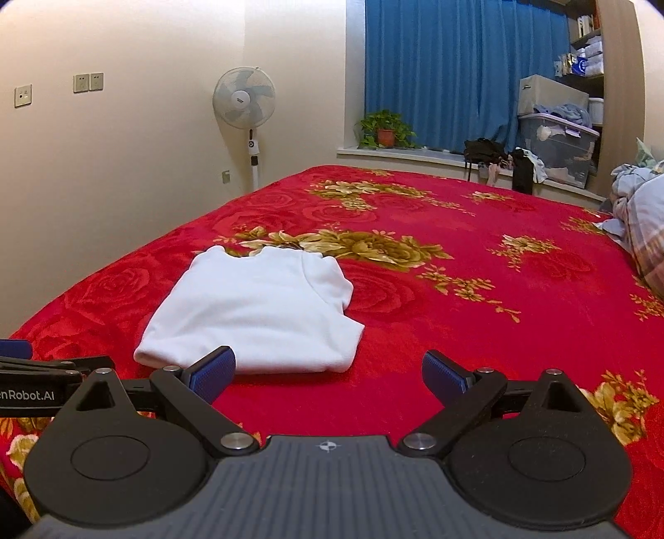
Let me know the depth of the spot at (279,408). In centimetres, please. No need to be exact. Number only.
28
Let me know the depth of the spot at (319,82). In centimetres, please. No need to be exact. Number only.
183
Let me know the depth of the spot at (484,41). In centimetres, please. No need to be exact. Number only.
174
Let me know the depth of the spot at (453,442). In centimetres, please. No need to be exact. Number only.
6
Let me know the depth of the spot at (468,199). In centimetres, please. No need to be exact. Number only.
111
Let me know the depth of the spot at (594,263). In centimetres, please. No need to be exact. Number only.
64
